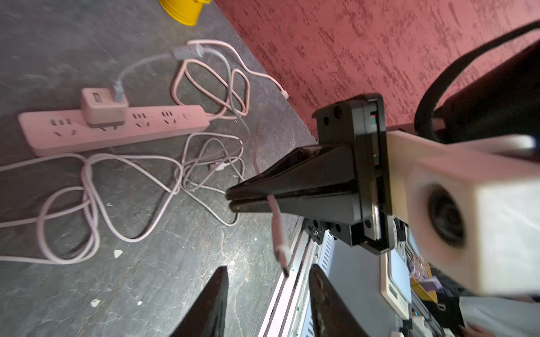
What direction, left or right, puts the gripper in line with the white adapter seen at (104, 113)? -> left
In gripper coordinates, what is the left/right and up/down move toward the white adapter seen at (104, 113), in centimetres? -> 19.8 cm left; 3.9 cm up
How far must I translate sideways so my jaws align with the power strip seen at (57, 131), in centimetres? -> 24.6 cm left
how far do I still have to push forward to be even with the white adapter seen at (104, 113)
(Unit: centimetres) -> ~17.0 cm
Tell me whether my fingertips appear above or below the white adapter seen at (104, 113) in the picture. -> below
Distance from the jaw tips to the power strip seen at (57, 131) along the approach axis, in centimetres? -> ~15.3 cm
